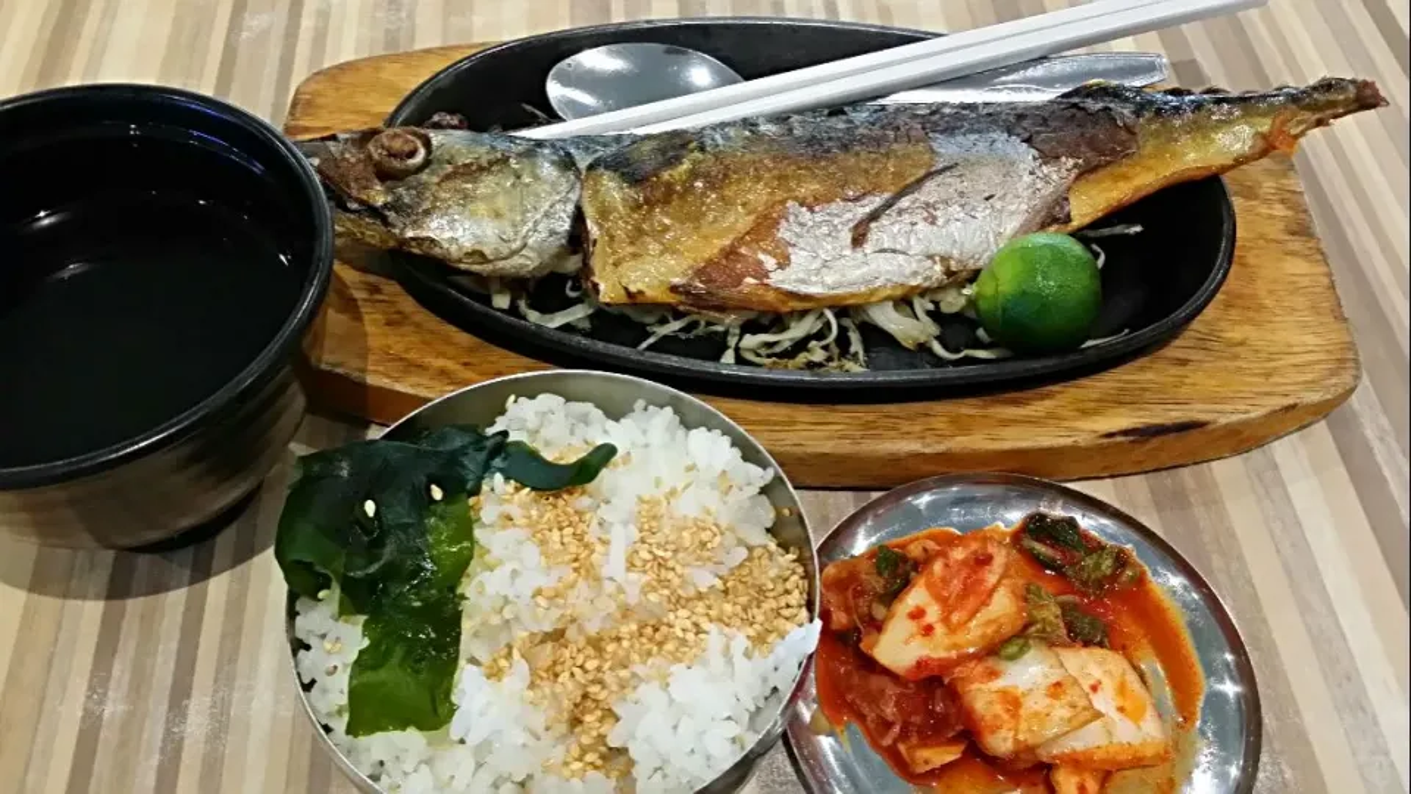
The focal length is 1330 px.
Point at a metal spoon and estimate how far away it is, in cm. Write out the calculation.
Position in the image: (700, 71)
Edges: (550, 80), (1167, 71)
Span in the image = √((1167 − 550)² + (80 − 71)²) = 617 px
Actual span ≈ 18.9 cm
Distance = focal length × actual span ÷ span in the image = 1330 × 18.9 ÷ 617 = 40.7 cm
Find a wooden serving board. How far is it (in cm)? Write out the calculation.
Position in the image: (895, 443)
Edges: (329, 296), (1351, 391)
Span in the image = √((1351 − 329)² + (391 − 296)²) = 1026 px
Actual span ≈ 27.1 cm
Distance = focal length × actual span ÷ span in the image = 1330 × 27.1 ÷ 1026 = 35.1 cm
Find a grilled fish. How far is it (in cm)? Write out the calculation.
Position in the image: (800, 188)
Edges: (344, 225), (1380, 100)
Span in the image = √((1380 − 344)² + (225 − 100)²) = 1044 px
Actual span ≈ 28.6 cm
Distance = focal length × actual span ÷ span in the image = 1330 × 28.6 ÷ 1044 = 36.4 cm
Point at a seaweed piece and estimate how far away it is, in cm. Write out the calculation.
Position in the image: (401, 556)
Edges: (349, 732), (449, 427)
Span in the image = √((449 − 349)² + (732 − 427)²) = 321 px
Actual span ≈ 6.9 cm
Distance = focal length × actual span ÷ span in the image = 1330 × 6.9 ÷ 321 = 28.6 cm
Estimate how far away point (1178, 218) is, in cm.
38.4
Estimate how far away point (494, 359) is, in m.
0.35
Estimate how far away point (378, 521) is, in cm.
28.9
